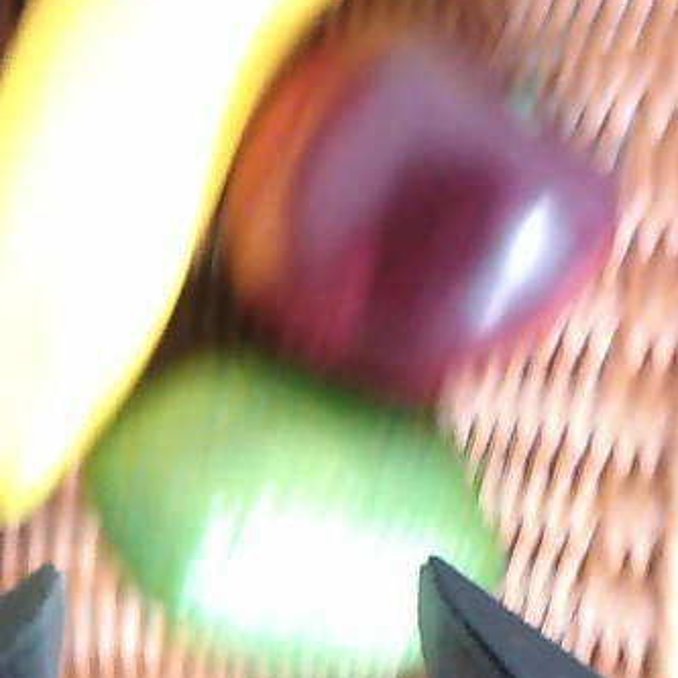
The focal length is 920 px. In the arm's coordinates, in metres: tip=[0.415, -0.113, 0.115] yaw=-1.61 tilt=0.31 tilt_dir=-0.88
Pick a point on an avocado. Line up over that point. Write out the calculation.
Avocado: pixel (292, 520)
Spot straight below the gripper: (198, 506)
Gap right in the image ≈ 0.016 m
Gap up in the image ≈ -0.003 m
Image right, in the arm's axes = (cos(yaw), sin(yaw)) = (cos(-1.61), sin(-1.61)) = (-0.039, -0.999)
Image up, in the arm's axes = (-sin(yaw), cos(yaw)) = (0.999, -0.039)
Move = gap right · image right + gap up · image up = 0.016 · (-0.039, -0.999) + (-0.003) · (0.999, -0.039) = (-0.004, -0.016) m
Target = tip + move = (0.415, -0.113) + (-0.004, -0.016) = (0.411, -0.129) m
Length of the move = √((-0.004)² + (-0.016)²) = 0.016 m
Lined up to begin with (within 0.02 m)? 0.016 < 0.02, so yes
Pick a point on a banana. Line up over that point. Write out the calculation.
Banana: pixel (104, 141)
Spot straight below the gripper: (198, 506)
Gap right in the image ≈ -0.014 m
Gap up in the image ≈ 0.060 m
Image right, in the arm's axes = (cos(yaw), sin(yaw)) = (cos(-1.61), sin(-1.61)) = (-0.039, -0.999)
Image up, in the arm's axes = (-sin(yaw), cos(yaw)) = (0.999, -0.039)
Move = gap right · image right + gap up · image up = -0.014 · (-0.039, -0.999) + 0.060 · (0.999, -0.039) = (0.060, 0.012) m
Target = tip + move = (0.415, -0.113) + (0.060, 0.012) = (0.475, -0.101) m
Length of the move = √(0.060² + 0.012²) = 0.061 m
Lined up to begin with (within 0.02 m)? 0.061 ≥ 0.02, so no
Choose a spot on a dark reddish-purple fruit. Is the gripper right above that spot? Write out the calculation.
Dark reddish-purple fruit: pixel (432, 212)
Spot straight below the gripper: (198, 506)
Gap right in the image ≈ 0.034 m
Gap up in the image ≈ 0.049 m
Image right, in the arm's axes = (cos(yaw), sin(yaw)) = (cos(-1.61), sin(-1.61)) = (-0.039, -0.999)
Image up, in the arm's axes = (-sin(yaw), cos(yaw)) = (0.999, -0.039)
Move = gap right · image right + gap up · image up = 0.034 · (-0.039, -0.999) + 0.049 · (0.999, -0.039) = (0.048, -0.036) m
Target = tip + move = (0.415, -0.113) + (0.048, -0.036) = (0.463, -0.149) m
Length of the move = √(0.048² + (-0.036)²) = 0.060 m
Lined up (within 0.02 m)? 0.060 ≥ 0.02, so no
